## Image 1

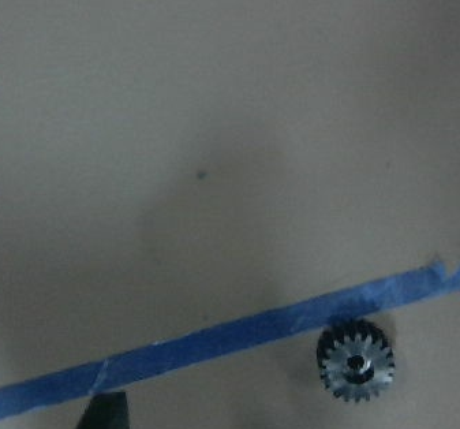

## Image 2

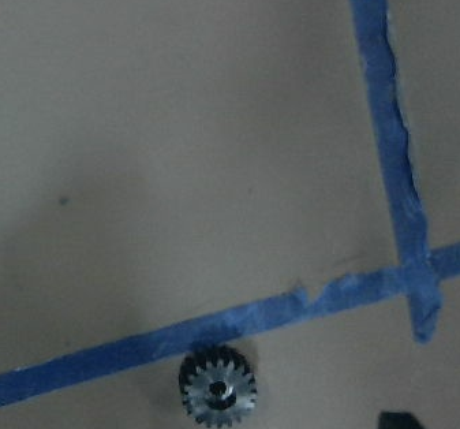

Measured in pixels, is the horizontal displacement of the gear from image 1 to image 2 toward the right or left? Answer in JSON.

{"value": "left"}

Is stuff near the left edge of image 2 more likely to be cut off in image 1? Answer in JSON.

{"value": "no"}

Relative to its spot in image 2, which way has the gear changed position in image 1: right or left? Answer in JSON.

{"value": "right"}

